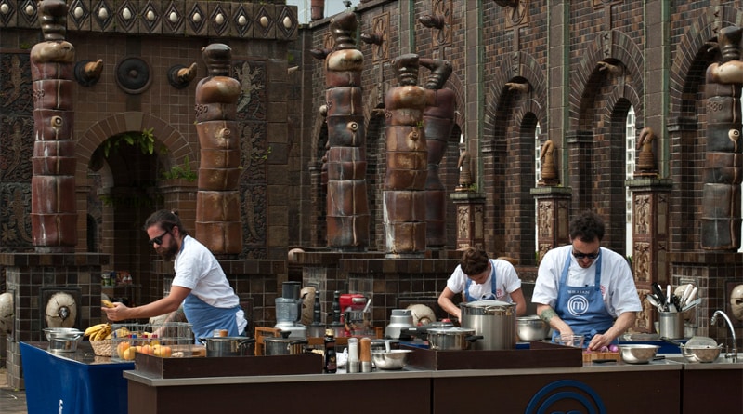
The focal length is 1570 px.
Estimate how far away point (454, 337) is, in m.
8.883
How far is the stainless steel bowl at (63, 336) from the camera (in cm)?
1042.2
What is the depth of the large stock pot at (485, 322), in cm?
905.5
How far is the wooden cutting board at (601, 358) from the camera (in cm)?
925.0
